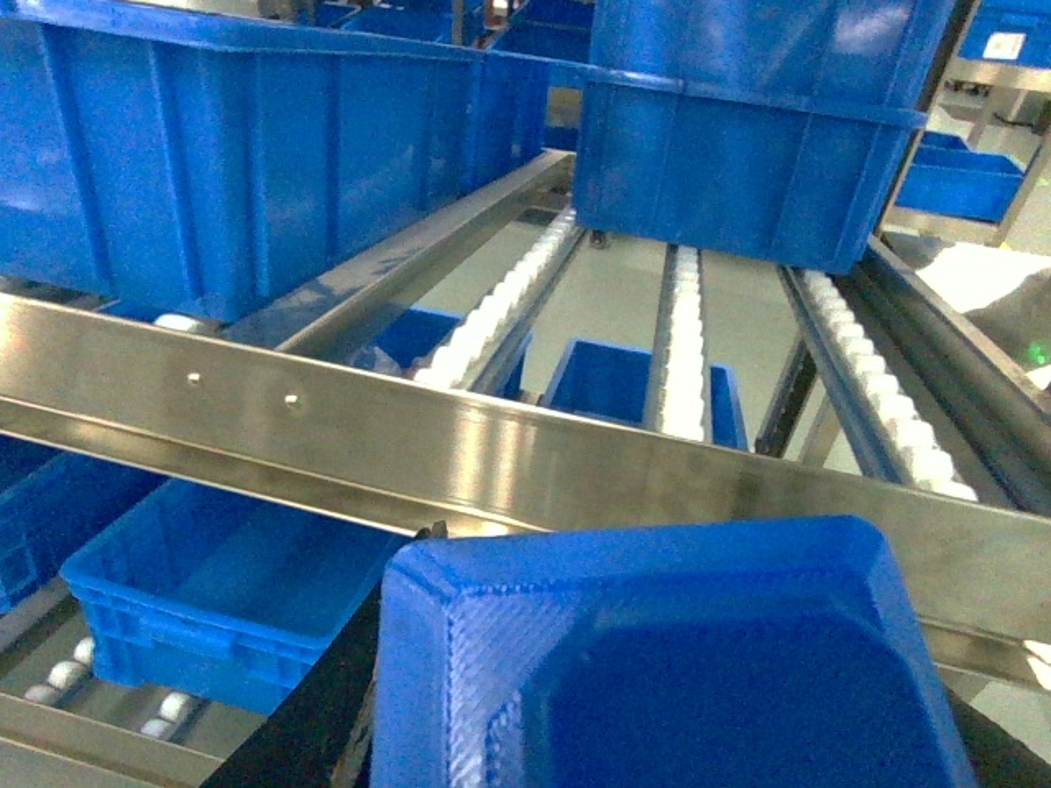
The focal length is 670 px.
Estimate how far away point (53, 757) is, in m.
0.738
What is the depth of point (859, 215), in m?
0.687
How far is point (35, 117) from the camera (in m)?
0.369
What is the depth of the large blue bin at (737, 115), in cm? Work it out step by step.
Actual size ≈ 32.3 cm
Edges: (584, 96), (909, 138)
Apparent size = √((909 - 584)² + (138 - 96)²) = 328 px
Distance from the camera = focal length · actual size / apparent size = 670 · 32.3 / 328 = 66.0 cm
